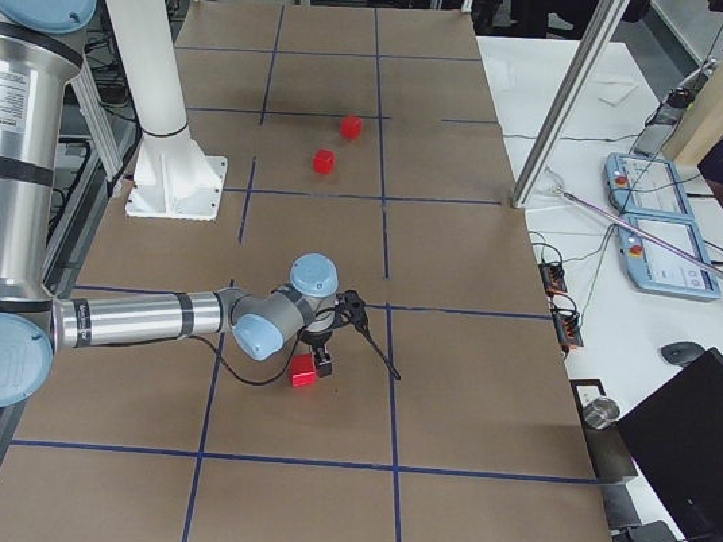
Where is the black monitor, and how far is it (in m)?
(677, 437), 0.858 m
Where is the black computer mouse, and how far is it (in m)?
(681, 353), 1.258 m
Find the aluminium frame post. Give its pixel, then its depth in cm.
(604, 20), 101.7 cm
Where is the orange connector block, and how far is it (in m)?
(552, 271), 1.386 m
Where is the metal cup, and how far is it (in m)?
(600, 413), 1.085 m
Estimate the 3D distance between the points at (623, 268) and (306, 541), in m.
1.193
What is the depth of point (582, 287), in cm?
140.4
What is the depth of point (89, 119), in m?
1.281
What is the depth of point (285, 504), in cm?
96.3
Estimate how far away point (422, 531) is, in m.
0.938
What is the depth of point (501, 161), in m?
1.566
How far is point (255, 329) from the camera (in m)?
0.777
